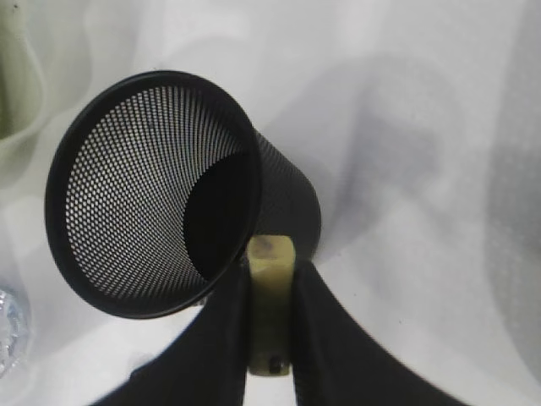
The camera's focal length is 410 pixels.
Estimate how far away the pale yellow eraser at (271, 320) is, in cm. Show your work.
True span ≈ 3.6 cm
Edge pixels: (271, 235), (271, 376)
Span in the image = 376 - 235 = 141 px
Depth = focal length · true span / span in the image = 410 · 3.6 / 141 = 10.5 cm
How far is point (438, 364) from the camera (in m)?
0.208
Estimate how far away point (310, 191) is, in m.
0.221
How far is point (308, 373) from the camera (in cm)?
8.1
